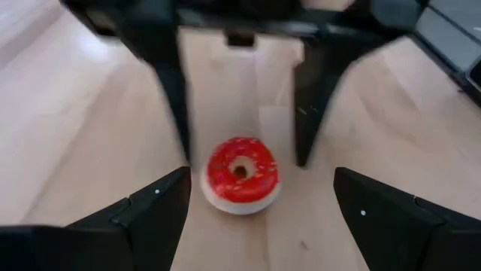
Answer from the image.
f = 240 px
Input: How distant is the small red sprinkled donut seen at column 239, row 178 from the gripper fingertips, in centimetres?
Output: 1.9 centimetres
